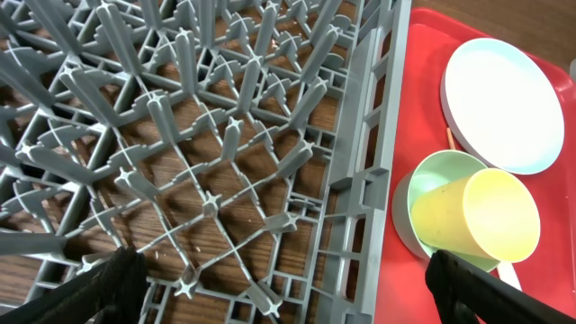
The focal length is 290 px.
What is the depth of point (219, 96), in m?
0.279
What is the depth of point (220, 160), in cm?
26.3
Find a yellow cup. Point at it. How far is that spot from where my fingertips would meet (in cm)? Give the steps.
Where the fingertips would meet: pixel (286, 265), depth ≈ 9.5 cm
Yellow cup: pixel (474, 216), depth ≈ 23.2 cm
Forward = object depth - fingertip depth = 23.2 - 9.5 = 13.7 cm
Right of the fingertips ≈ 14.9 cm
Down from the fingertips ≈ 0.9 cm
Distance = sqrt(forward^2 + right^2 + down^2) = sqrt(13.7^2 + 14.9^2 + 0.9^2) = 20.3 cm
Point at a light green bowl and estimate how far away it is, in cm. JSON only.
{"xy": [448, 165], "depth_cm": 31.0}
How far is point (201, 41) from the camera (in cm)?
28.3
